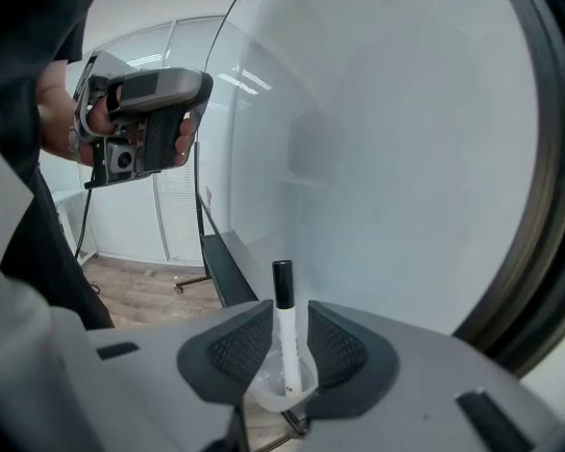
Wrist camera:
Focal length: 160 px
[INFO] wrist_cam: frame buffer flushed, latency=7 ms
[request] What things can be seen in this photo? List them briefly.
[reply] Whiteboard, marker, gripper jaws, handheld device, person's arm, blinds, wooden floor
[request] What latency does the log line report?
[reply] 7 ms
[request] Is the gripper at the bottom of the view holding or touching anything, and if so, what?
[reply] It is holding a white marker with a black cap upright between its dark jaws.
[request] Out of the surface at (396, 232) and the surface at (274, 81), which is closer in?
[reply] surface at (396, 232)
[request] Quick one: the surface at (286, 167) or the surface at (391, 306), which is farther out from the camera?
[reply] surface at (286, 167)
[request] For this image, determine the depth of the white whiteboard marker at (286, 326). Use mm. Digits only.
[reply] 112
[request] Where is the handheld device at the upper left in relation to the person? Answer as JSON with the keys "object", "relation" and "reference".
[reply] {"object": "handheld device", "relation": "in", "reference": "person's hand"}
